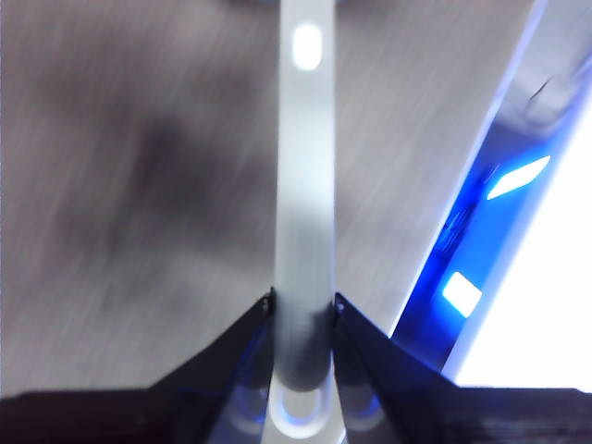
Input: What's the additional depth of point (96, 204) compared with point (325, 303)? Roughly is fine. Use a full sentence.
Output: In this image, point (96, 204) is behind point (325, 303) by roughly 122 mm.
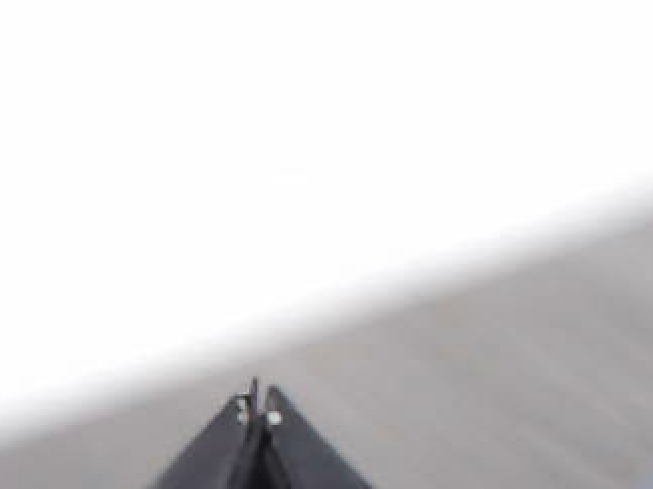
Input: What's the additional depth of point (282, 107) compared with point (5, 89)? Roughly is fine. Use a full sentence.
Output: In this image, point (282, 107) is behind point (5, 89) by roughly 122 mm.
